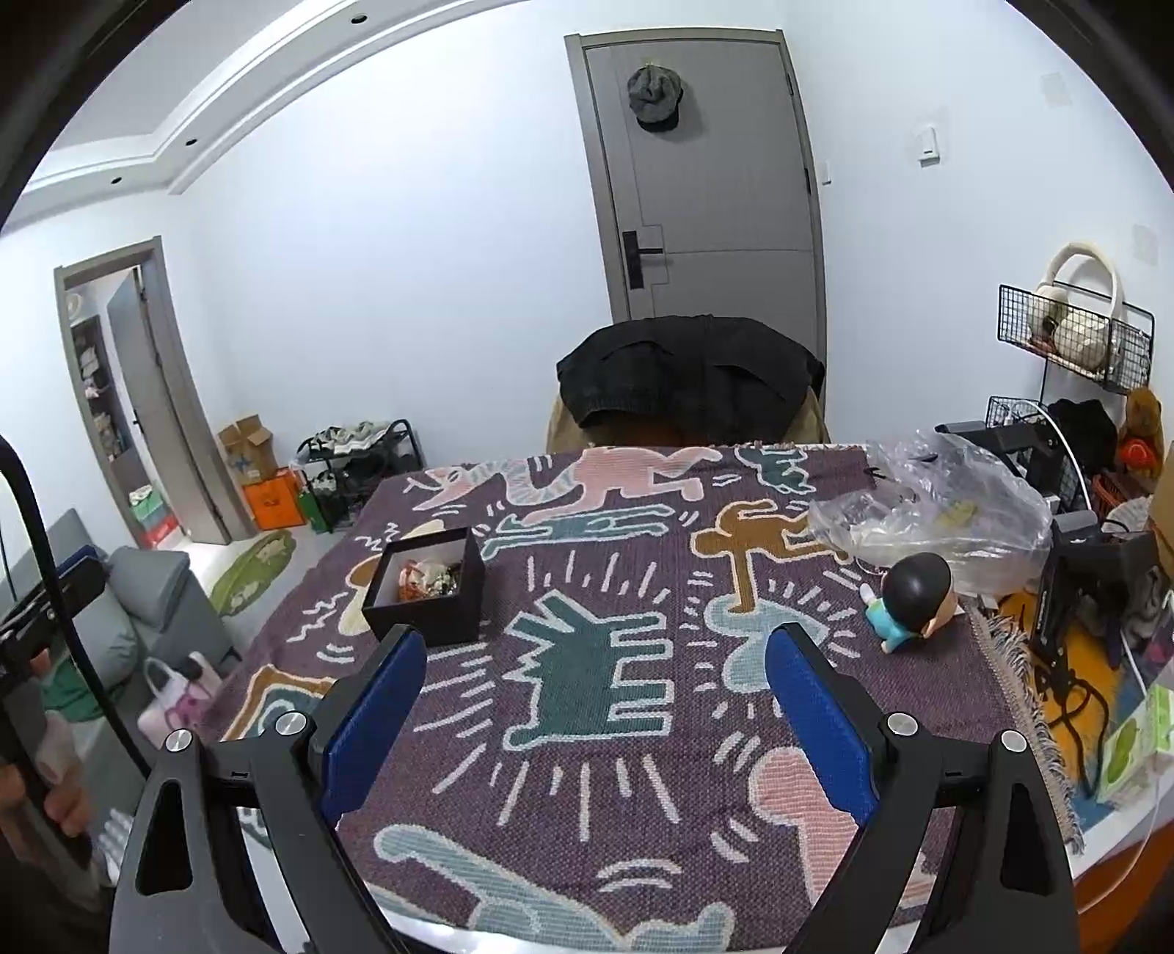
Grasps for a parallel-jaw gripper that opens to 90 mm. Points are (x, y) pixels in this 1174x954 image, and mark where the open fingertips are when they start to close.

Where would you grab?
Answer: [[875, 569], [958, 624]]

